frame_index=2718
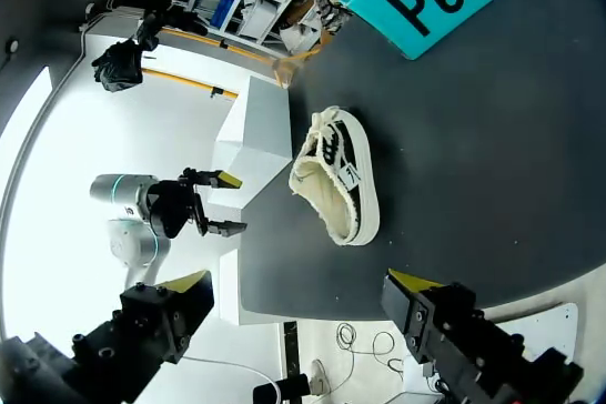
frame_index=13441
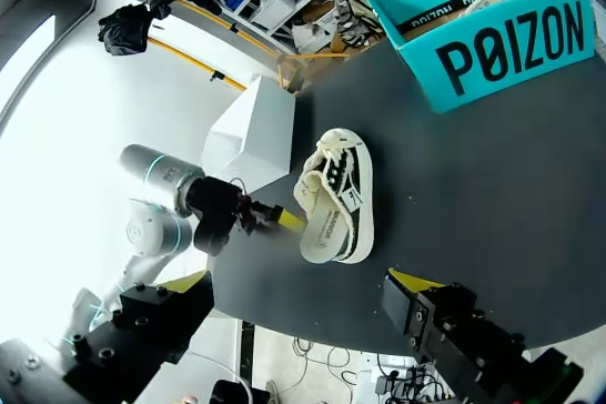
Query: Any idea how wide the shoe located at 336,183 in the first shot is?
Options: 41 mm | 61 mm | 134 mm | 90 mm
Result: 134 mm
